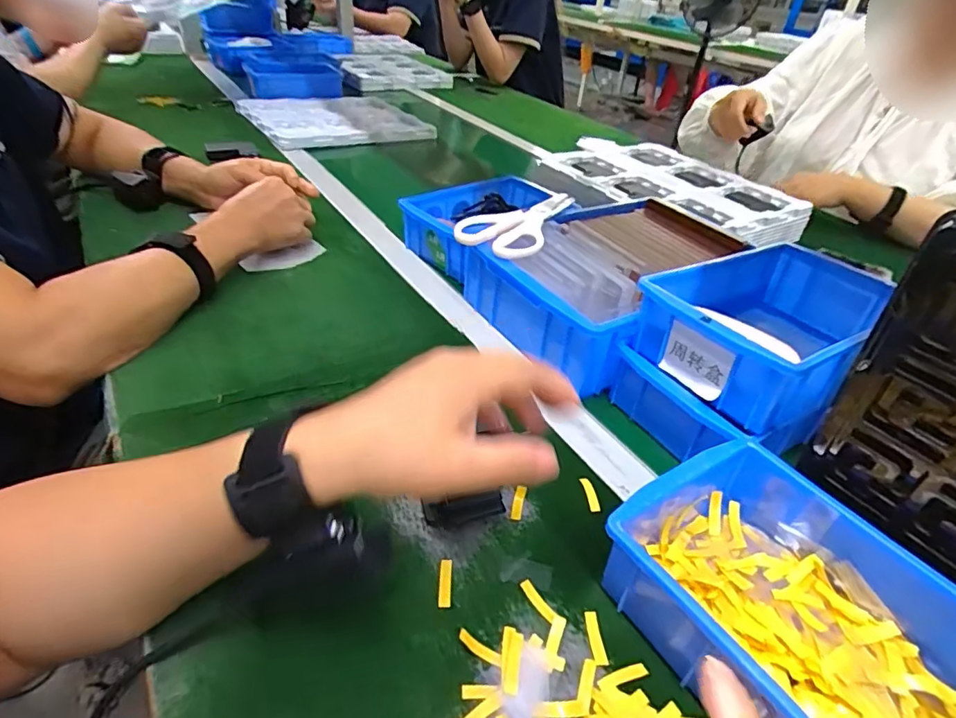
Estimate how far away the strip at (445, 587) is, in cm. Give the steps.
Edge pixels: (445, 559), (444, 609)
True size ≈ 3.0 cm
Apparent size = √((445 - 444)² + (609 - 559)²) = 50 px
Focal length ≈ 530 px
Distance = focal length · true size / apparent size = 530 · 3.0 / 50 = 31.8 cm
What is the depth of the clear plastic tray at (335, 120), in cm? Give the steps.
Edge pixels: (257, 129), (431, 124)
True size ≈ 37.3 cm
Apparent size = √((431 - 257)² + (129 - 124)²) = 174 px
Distance = focal length · true size / apparent size = 530 · 37.3 / 174 = 113.6 cm
